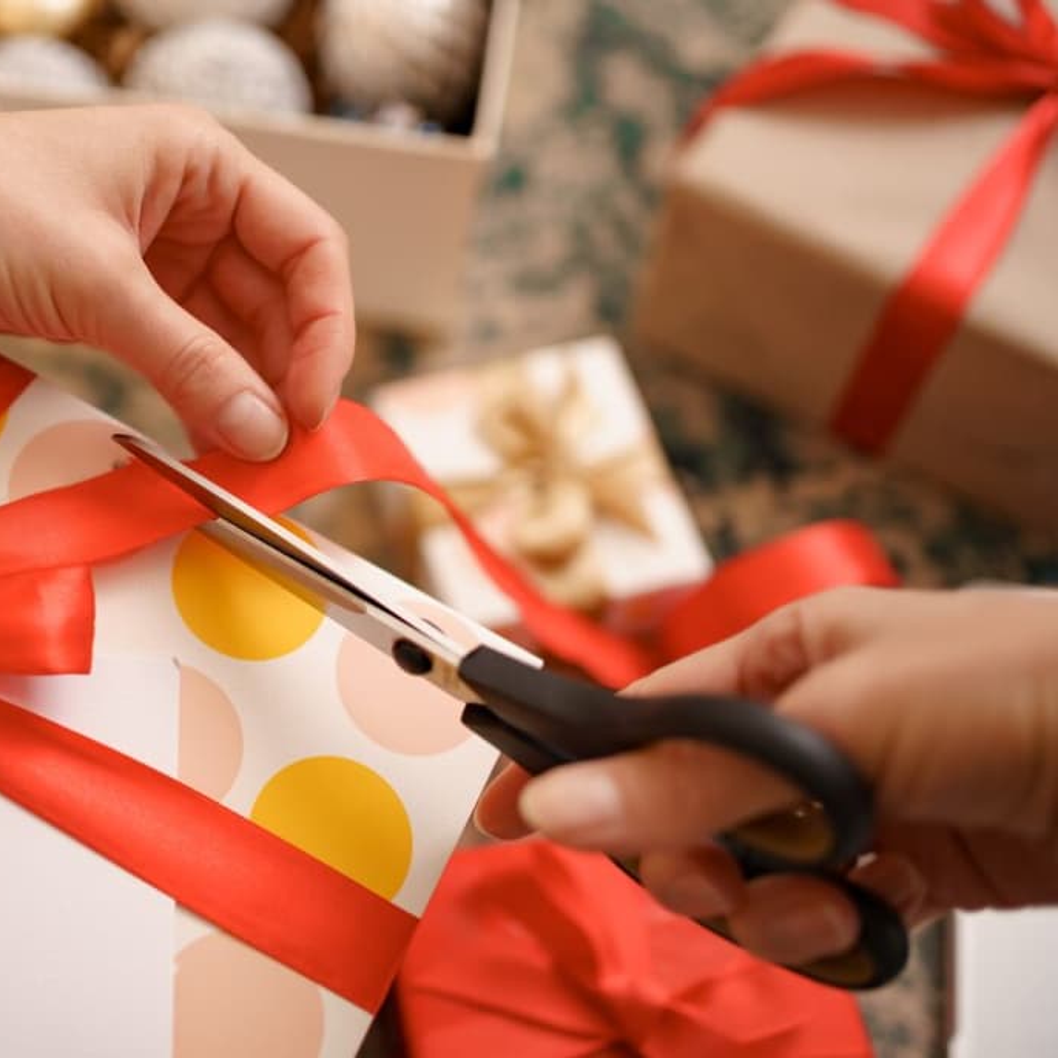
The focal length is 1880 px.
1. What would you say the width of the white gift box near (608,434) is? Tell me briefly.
9.1cm wide.
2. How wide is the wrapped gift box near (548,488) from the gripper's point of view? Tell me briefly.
8.8cm
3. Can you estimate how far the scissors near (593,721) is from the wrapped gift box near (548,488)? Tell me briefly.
roughly 19.9cm
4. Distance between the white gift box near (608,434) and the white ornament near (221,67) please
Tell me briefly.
roughly 16.5cm
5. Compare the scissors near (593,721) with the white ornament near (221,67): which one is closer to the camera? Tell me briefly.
Looks like the scissors.
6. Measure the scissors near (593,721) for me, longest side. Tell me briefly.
Estimated 18.8cm.
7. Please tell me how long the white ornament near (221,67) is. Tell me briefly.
Roughly 5.4cm.
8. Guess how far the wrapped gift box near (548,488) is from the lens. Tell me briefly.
It's 56.8cm away.
